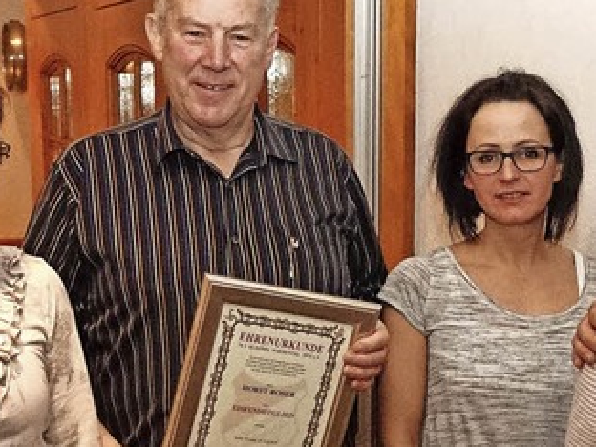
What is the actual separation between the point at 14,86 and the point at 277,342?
572 centimetres

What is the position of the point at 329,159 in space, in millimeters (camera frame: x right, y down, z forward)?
(52, -105, 2005)

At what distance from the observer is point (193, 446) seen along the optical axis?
1.77 m

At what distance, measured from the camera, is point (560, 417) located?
1769 mm

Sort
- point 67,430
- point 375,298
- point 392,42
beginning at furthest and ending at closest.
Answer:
point 392,42 → point 375,298 → point 67,430

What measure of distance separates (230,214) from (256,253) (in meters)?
0.07

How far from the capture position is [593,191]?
2.20 m

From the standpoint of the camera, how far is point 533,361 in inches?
69.4

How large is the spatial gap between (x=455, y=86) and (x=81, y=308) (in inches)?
40.7

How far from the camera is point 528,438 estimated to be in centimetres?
176

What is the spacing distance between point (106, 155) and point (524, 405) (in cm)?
74

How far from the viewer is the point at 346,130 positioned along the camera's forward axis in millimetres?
2795

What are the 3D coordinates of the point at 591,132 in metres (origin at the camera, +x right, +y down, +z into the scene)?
(0.53, -0.16, 2.18)

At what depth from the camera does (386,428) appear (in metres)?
1.85

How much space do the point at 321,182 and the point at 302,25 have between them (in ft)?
4.14

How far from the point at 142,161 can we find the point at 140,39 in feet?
9.28

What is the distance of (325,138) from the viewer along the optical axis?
2.04 meters

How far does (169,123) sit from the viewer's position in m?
1.91

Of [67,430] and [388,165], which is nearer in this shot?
[67,430]

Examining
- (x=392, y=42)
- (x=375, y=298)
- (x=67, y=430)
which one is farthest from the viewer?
(x=392, y=42)

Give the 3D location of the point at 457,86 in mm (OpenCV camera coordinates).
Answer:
(335, -287, 2553)

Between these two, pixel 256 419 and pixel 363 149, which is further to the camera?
pixel 363 149

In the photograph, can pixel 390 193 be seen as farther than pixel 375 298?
Yes
